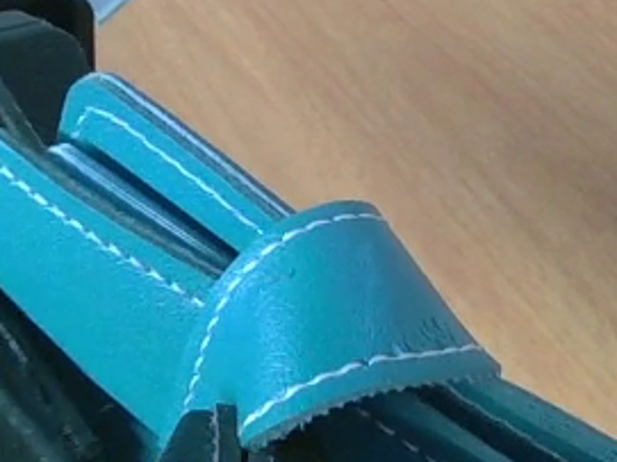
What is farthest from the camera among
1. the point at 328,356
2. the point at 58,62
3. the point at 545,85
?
the point at 545,85

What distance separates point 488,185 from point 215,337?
1.127 feet

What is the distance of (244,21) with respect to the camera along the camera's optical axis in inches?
22.01

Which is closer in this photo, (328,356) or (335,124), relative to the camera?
(328,356)

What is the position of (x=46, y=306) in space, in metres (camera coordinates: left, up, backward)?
(0.031, -0.009, -0.107)

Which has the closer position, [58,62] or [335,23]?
[58,62]

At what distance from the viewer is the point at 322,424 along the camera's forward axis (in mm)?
92

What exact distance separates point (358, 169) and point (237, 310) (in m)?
0.374

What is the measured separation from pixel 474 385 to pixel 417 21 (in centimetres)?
41.8

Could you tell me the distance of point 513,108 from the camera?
43.3cm

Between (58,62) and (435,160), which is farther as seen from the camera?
(435,160)

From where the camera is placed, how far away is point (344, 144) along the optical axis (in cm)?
47.2

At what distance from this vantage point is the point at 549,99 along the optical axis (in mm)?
426

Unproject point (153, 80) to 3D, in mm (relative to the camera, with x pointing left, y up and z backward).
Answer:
(101, 98, -574)

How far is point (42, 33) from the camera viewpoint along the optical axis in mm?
155

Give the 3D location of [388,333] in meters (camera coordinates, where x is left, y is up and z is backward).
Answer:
(-0.007, -0.009, -0.086)

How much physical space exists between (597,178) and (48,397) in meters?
0.332

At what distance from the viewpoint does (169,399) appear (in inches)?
3.83

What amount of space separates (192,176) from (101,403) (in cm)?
2.9

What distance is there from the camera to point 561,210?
0.398m

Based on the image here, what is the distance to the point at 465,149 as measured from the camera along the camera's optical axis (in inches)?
17.15

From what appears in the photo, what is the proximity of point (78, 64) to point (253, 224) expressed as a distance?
6.6 centimetres

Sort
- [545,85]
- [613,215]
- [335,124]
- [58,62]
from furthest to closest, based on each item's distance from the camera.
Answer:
[335,124] → [545,85] → [613,215] → [58,62]
